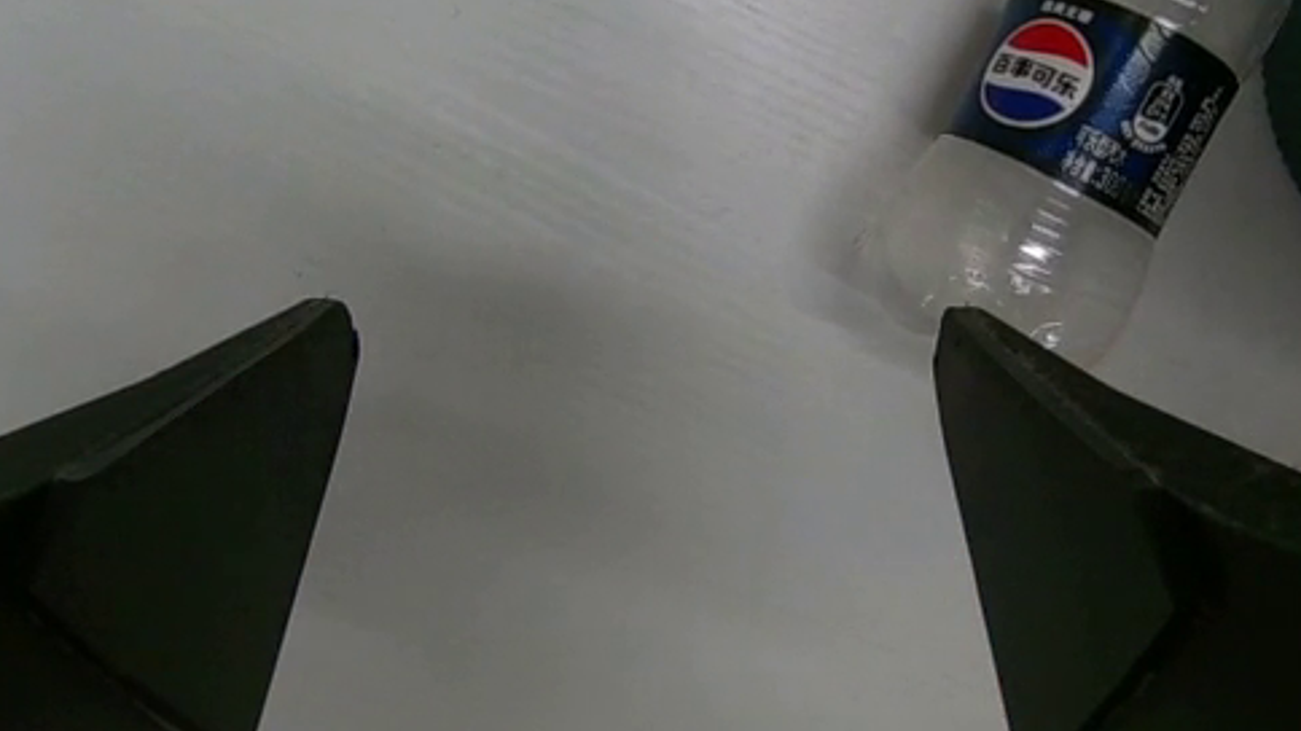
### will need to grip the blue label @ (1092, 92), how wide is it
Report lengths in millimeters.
Approximately 51 mm.

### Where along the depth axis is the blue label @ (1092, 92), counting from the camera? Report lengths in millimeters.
Looks like 232 mm.

